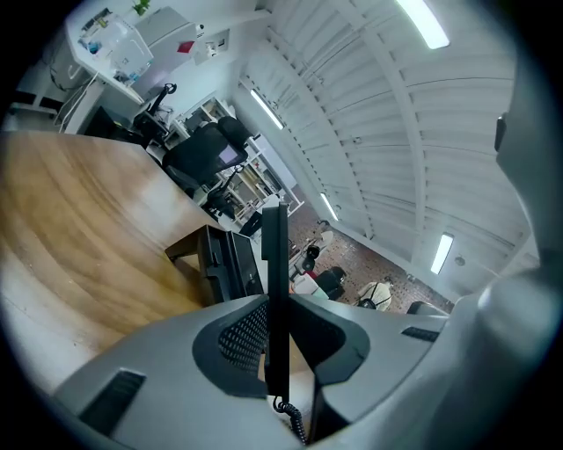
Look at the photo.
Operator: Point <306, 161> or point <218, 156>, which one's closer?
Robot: point <218, 156>
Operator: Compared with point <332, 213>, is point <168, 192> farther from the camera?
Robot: No.
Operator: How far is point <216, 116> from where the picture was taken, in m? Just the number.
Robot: 2.88
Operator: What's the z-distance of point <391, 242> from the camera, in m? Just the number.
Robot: 3.06
